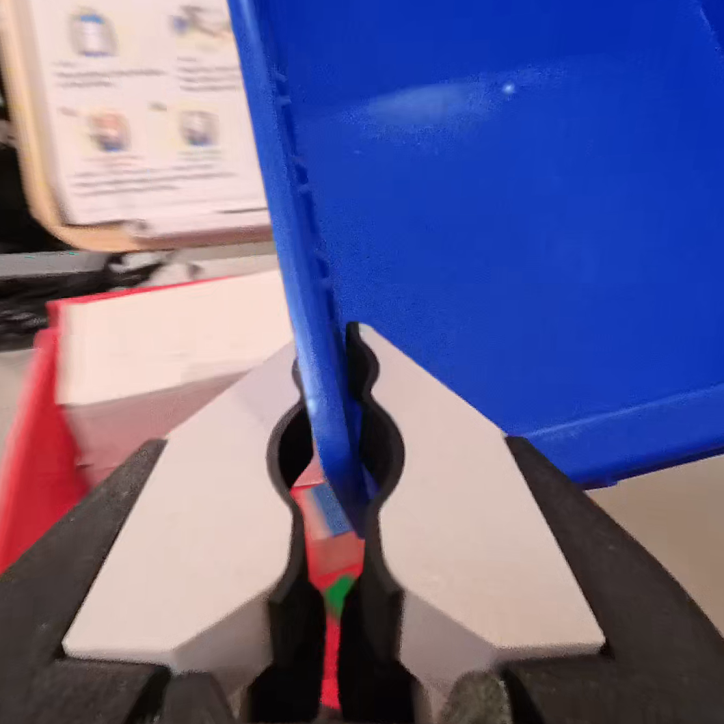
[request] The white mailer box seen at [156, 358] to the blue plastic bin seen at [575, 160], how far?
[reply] 243mm
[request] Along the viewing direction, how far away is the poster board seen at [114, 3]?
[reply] 410mm
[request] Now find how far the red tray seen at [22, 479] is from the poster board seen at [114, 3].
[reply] 351mm
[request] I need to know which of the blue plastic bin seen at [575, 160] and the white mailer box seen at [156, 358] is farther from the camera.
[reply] The white mailer box
